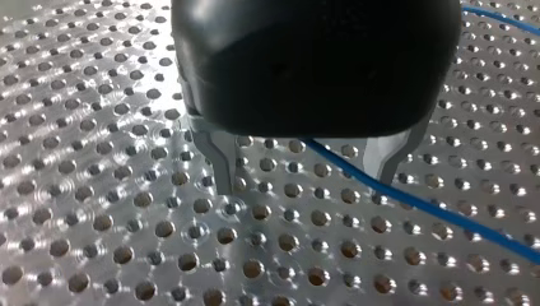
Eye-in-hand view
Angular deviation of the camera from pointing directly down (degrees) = 37
